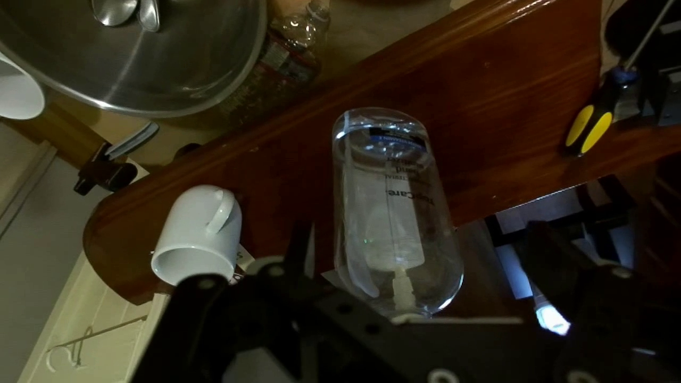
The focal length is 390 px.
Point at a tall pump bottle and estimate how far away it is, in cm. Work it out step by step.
Position in the image: (393, 202)
Edges: (333, 210), (450, 216)
Apparent size = sqrt((450 - 333)^2 + (216 - 210)^2) = 117 px
True size ≈ 9.2 cm
Distance = focal length * true size / apparent size = 390 * 9.2 / 117 = 30.7 cm
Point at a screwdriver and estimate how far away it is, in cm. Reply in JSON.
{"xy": [590, 127], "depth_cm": 38.1}
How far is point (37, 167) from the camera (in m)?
1.723
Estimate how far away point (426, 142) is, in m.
0.368
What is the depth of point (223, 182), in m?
0.446
